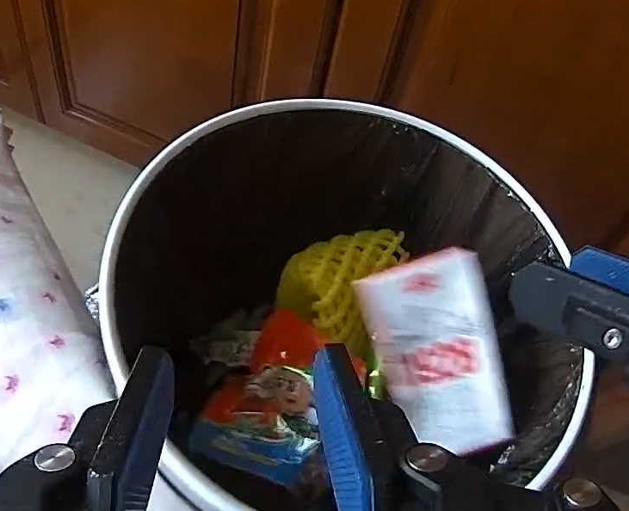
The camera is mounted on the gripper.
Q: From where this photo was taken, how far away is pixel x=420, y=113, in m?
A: 0.514 m.
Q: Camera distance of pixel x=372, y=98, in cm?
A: Roughly 51.8 cm.
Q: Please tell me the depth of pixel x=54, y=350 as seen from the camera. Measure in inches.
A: I'd say 6.9 in.
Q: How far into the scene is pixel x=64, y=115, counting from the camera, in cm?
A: Maybe 73.6 cm.
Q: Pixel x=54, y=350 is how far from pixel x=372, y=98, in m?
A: Around 0.422 m.
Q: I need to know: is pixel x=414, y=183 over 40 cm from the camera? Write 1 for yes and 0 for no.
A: 0
